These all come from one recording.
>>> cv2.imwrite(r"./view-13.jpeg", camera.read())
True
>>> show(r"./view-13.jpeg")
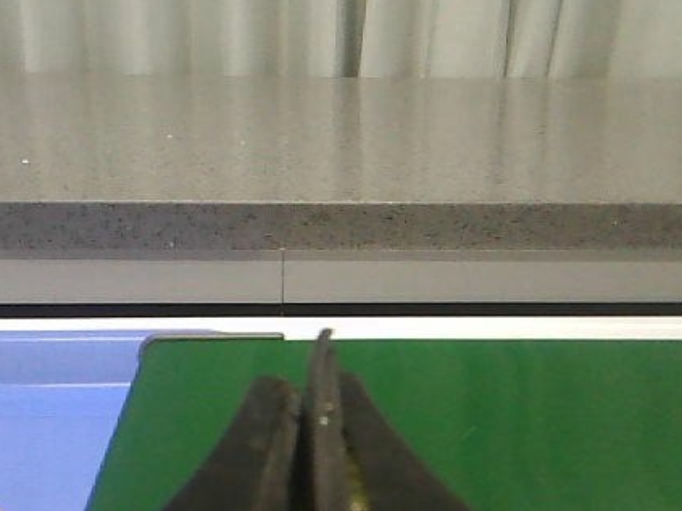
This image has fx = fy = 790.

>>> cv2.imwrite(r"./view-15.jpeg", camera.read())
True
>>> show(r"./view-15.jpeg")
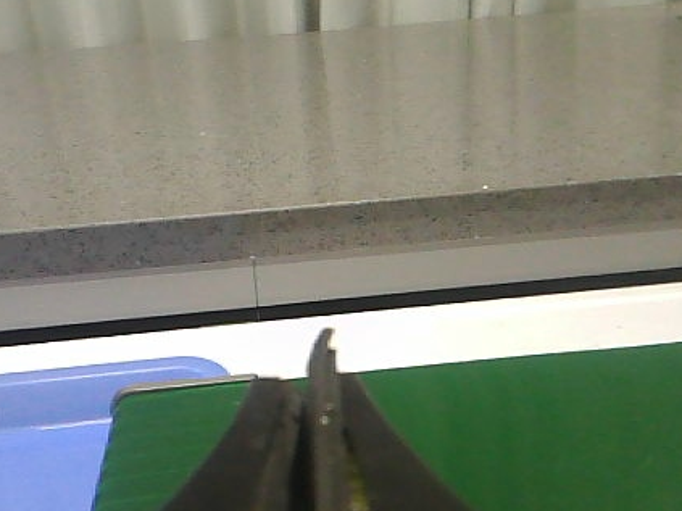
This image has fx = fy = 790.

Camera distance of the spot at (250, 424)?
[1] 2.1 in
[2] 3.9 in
2
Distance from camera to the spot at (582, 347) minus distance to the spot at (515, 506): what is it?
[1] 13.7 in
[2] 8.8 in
2
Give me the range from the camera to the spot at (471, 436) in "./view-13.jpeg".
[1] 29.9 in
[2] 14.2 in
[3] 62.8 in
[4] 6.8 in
2
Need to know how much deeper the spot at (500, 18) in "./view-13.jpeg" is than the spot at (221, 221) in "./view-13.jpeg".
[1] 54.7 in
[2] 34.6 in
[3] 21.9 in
3
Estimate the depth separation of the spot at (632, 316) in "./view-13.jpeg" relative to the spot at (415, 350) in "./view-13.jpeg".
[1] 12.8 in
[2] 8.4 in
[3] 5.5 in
2
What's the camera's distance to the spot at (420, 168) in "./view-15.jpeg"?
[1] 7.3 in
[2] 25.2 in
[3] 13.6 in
2
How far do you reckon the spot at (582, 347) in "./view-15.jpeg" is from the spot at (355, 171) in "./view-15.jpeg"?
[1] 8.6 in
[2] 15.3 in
1
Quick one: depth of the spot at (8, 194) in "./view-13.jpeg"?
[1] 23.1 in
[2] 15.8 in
1
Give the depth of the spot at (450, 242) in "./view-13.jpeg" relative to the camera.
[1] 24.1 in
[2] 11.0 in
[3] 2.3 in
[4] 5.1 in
1
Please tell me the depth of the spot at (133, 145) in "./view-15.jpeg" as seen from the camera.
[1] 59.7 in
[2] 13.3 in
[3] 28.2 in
3
